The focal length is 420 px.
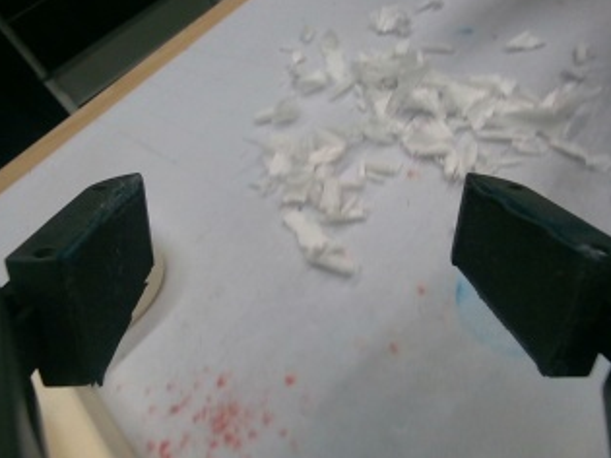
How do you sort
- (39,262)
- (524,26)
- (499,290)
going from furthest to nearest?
(524,26), (499,290), (39,262)

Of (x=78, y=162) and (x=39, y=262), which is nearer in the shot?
(x=39, y=262)

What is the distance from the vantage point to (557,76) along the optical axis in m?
0.247

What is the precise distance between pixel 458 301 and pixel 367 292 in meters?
0.039

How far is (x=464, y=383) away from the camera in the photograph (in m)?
0.161

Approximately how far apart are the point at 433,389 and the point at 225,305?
10.6 centimetres

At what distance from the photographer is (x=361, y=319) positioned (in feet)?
0.619

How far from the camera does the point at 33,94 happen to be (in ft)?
4.753

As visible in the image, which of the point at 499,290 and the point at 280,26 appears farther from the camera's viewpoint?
the point at 280,26

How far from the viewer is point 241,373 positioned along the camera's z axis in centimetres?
18.9

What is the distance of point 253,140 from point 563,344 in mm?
250

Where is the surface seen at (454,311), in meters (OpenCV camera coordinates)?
(0.062, 0.034, 0.179)

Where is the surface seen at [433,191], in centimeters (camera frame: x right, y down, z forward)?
(6.6, -2.0, 22.2)

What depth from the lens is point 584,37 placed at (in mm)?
260

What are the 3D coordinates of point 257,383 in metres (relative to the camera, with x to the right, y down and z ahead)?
(-0.022, 0.068, 0.184)

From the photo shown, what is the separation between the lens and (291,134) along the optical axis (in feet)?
0.946

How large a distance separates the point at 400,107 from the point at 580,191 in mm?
115

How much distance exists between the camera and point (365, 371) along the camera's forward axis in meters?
0.174

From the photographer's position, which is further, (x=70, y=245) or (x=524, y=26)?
(x=524, y=26)

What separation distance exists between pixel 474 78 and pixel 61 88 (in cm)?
163.2

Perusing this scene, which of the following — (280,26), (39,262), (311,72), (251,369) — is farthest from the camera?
(280,26)

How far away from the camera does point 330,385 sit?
174 millimetres

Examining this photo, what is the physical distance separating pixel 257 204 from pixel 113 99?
0.309 meters
